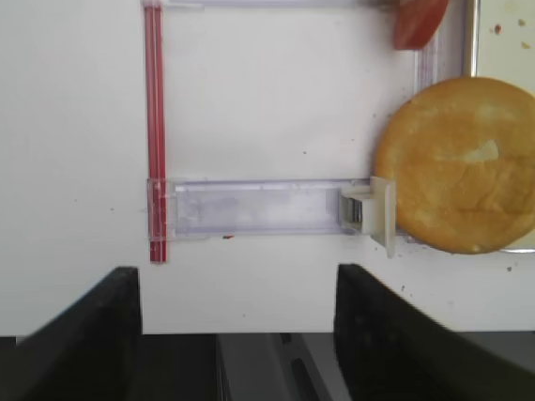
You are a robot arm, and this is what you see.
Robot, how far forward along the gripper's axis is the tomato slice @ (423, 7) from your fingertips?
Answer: Roughly 5.9 inches.
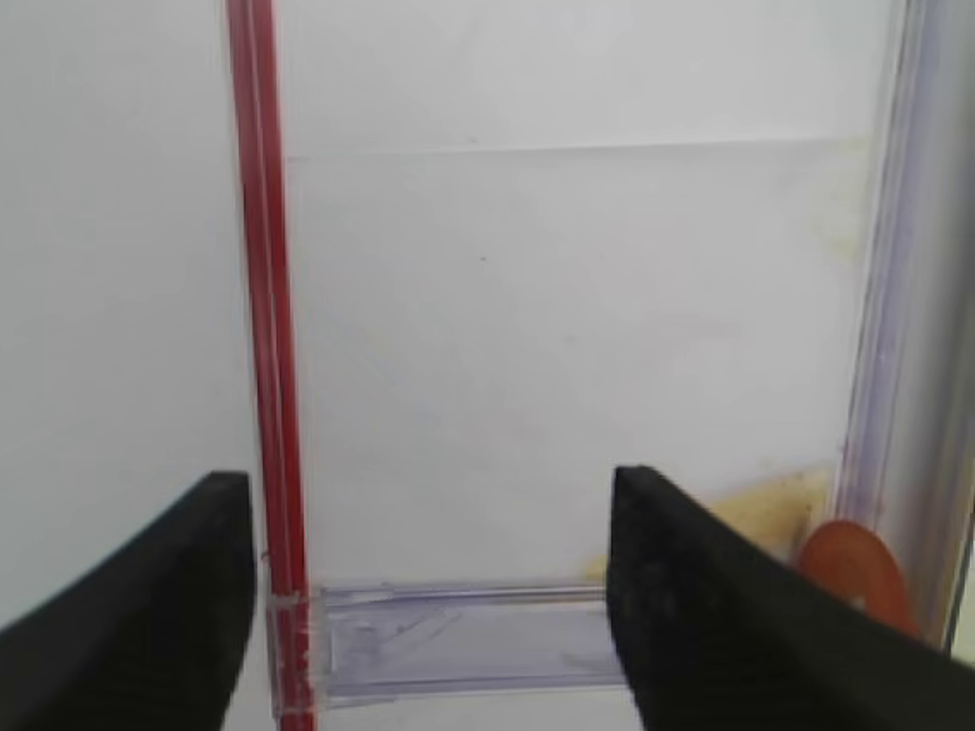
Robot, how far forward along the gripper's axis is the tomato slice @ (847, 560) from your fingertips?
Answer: Roughly 3.3 inches.
